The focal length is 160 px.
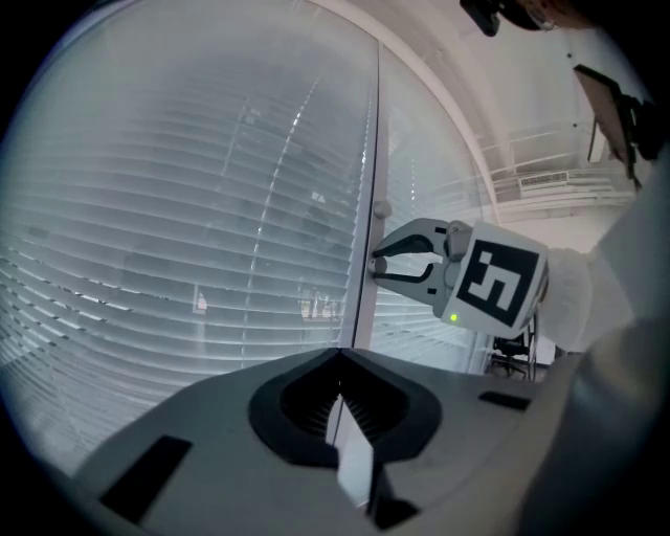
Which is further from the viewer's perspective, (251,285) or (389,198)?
(389,198)

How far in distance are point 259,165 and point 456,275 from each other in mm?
284

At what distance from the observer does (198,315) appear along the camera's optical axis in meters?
0.154

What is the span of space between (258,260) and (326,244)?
10.6 centimetres

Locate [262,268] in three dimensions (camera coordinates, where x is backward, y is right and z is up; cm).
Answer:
(-19.9, -9.9, 0.0)

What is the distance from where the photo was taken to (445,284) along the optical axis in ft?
0.487

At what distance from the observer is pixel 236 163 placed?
173 mm

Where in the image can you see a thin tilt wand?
(373, 158)

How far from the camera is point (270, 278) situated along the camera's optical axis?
8.06 inches

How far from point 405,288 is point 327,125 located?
328mm

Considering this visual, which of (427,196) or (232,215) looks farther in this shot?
(427,196)

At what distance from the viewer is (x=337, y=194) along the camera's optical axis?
25.9cm

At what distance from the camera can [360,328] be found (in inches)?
9.62

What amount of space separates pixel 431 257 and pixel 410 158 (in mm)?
304

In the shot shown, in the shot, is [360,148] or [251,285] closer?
[251,285]

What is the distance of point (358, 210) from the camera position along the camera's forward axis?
282 millimetres

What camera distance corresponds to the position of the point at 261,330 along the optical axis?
19.7 cm

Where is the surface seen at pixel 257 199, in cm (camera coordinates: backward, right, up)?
(-19.2, -10.9, 9.4)
